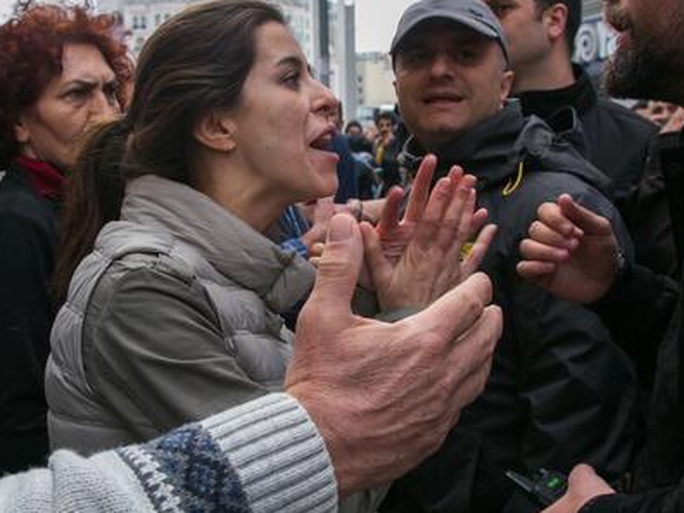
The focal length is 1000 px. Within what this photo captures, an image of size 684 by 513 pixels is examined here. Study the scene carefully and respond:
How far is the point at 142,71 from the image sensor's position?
2.56 m

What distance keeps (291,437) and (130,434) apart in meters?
1.00

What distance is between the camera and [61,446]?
2191 mm

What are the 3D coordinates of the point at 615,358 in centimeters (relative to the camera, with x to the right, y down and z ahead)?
(78, 29, 297)

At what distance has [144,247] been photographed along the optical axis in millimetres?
2058

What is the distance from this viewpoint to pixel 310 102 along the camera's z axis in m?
2.58

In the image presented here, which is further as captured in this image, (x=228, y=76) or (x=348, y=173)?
(x=348, y=173)

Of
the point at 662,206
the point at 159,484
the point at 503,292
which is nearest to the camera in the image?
the point at 159,484

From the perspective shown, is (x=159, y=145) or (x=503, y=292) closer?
(x=159, y=145)

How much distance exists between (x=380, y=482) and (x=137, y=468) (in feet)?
1.13

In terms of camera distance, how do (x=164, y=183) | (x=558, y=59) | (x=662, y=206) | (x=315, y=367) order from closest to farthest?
(x=315, y=367), (x=164, y=183), (x=662, y=206), (x=558, y=59)

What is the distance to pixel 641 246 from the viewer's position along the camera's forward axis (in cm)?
361

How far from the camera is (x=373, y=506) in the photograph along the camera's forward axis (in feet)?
6.09

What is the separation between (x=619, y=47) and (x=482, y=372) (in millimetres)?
1353

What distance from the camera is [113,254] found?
6.76ft

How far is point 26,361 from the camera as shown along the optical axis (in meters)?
3.00

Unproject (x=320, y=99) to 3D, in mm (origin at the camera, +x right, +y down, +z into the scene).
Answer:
(-58, -415, 2627)

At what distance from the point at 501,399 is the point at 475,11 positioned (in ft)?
4.93

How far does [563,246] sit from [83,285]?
3.81 ft

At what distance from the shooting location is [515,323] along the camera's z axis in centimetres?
298

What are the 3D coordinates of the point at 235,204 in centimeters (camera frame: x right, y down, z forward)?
(-27, -13, 251)

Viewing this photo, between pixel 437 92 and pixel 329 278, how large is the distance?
95.9 inches

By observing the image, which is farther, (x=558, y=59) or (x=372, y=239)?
(x=558, y=59)
